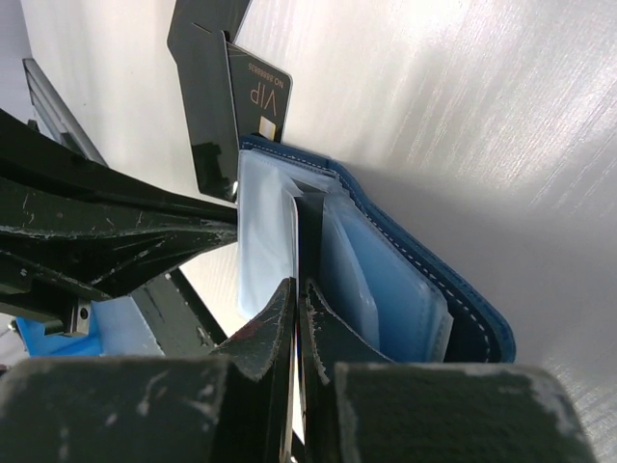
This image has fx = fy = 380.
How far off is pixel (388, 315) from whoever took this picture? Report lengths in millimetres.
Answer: 115 millimetres
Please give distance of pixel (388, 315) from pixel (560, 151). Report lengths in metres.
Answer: 0.063 metres
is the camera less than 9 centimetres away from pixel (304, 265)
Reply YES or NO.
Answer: NO
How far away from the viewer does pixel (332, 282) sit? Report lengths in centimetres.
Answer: 13.2 centimetres
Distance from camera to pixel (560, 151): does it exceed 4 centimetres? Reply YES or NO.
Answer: YES
